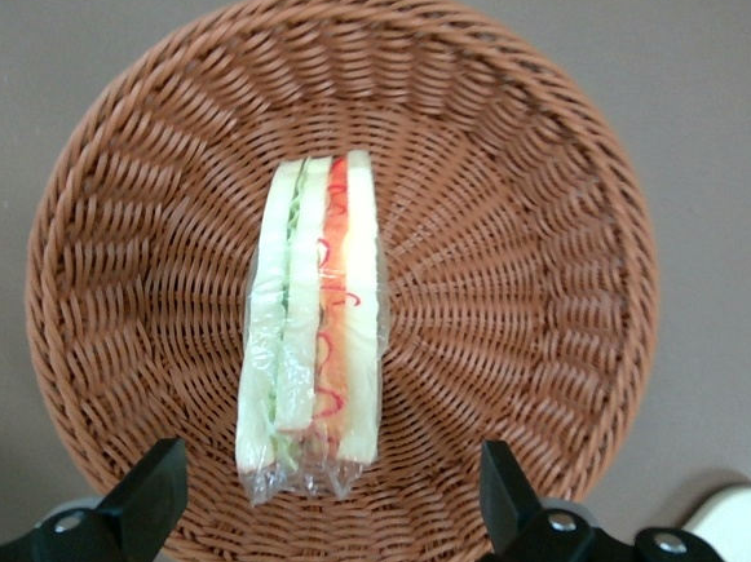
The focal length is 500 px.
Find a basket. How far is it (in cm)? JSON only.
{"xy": [539, 229], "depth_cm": 27.0}
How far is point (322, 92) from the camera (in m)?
0.257
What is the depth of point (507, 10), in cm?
27.4
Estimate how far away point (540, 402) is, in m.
0.273
